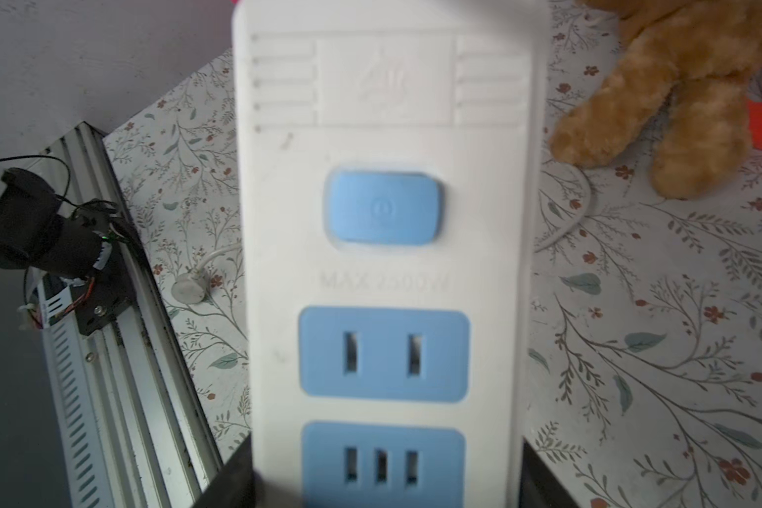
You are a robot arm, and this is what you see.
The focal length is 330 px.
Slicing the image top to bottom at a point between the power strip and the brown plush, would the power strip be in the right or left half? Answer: left
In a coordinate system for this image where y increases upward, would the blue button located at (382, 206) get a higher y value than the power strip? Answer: no
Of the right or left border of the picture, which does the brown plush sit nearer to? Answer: right
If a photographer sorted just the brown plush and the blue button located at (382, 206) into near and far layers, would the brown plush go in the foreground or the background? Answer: the background
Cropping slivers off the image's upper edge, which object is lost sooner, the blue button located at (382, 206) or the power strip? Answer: the power strip
